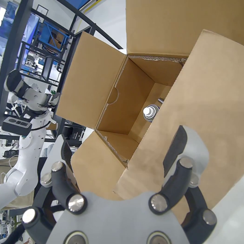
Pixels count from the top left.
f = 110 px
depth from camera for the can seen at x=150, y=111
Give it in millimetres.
261 mm
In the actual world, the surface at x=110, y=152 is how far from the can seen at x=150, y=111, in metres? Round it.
0.14 m
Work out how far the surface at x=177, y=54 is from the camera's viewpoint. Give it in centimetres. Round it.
19 cm
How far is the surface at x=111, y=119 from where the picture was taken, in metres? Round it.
0.36 m
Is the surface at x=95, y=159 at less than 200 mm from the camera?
no
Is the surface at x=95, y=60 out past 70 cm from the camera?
no
